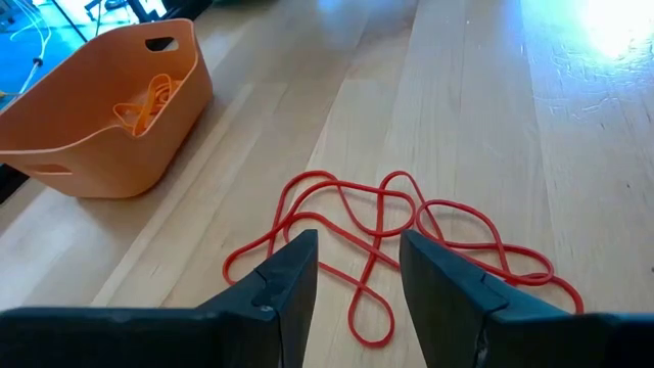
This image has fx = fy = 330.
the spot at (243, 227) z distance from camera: 19.7 centimetres
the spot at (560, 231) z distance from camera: 15.8 centimetres
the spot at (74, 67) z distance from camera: 26.0 centimetres
